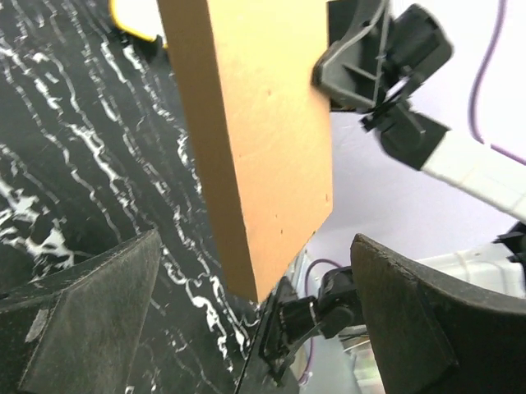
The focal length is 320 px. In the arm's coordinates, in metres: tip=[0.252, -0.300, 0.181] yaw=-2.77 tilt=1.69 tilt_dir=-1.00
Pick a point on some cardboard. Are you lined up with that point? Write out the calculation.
Cardboard: at (243, 57)
Spot straight below the gripper: (24, 333)
Gap right in the picture ≈ -0.060 m (measured in the arm's xy plane; from this camera angle, the point appears right of the landing spot)
Gap up in the picture ≈ 0.063 m
Picture right, in the arm's axes = (cos(yaw), sin(yaw)) = (cos(-2.77), sin(-2.77)) = (-0.932, -0.363)
Picture up, in the arm's axes = (-sin(yaw), cos(yaw)) = (0.363, -0.932)
Move = gap right × picture right + gap up × picture up = -0.060 × (-0.932, -0.363) + 0.063 × (0.363, -0.932) = (0.079, -0.037) m
New position = tip + move = (0.252, -0.300) + (0.079, -0.037) = (0.331, -0.337) m
Length of the move = √(0.079² + (-0.037)²) = 0.087 m
Lined up (within 0.02 m)? 0.087 ≥ 0.02, so no
